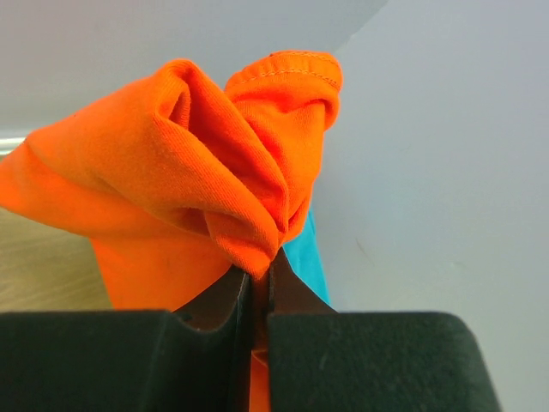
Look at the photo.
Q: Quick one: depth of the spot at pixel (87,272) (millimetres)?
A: 365mm
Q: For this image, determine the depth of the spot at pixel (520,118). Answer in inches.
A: 12.4in
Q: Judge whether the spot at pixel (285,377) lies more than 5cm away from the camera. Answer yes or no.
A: no
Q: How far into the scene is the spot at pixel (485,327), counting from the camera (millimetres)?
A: 380mm
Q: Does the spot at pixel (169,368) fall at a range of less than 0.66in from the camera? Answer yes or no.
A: no
